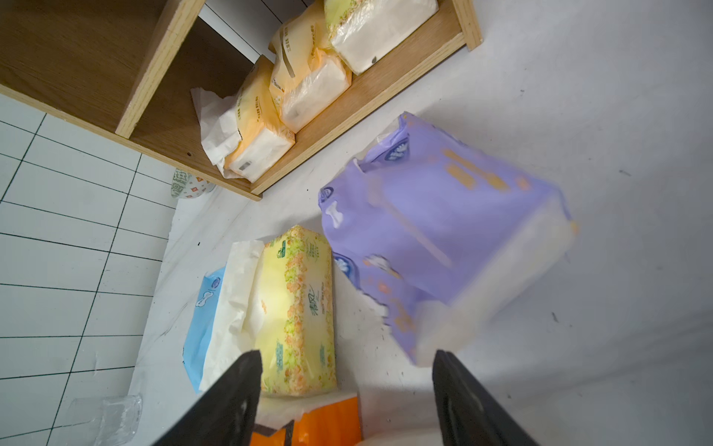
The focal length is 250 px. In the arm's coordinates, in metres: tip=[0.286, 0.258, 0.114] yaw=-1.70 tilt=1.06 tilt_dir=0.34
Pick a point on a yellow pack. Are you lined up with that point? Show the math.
Yellow pack: at (310, 73)
Where the gripper would land if lowered vertically: (444, 358)
Offset right in the image ≈ -0.073 m
Offset up in the image ≈ 0.242 m
Image right, in the arm's axes = (cos(yaw), sin(yaw)) = (cos(-1.70), sin(-1.70)) = (-0.129, -0.992)
Image up, in the arm's axes = (-sin(yaw), cos(yaw)) = (0.992, -0.129)
Move = offset right · image right + offset up · image up = -0.073 · (-0.129, -0.992) + 0.242 · (0.992, -0.129) = (0.249, 0.041) m
Goal = tip + move = (0.286, 0.258) + (0.249, 0.041) = (0.535, 0.299) m
Distance to move = √(0.249² + 0.041²) = 0.252 m
Lined up (within 0.02 m)? 0.252 ≥ 0.02, so no
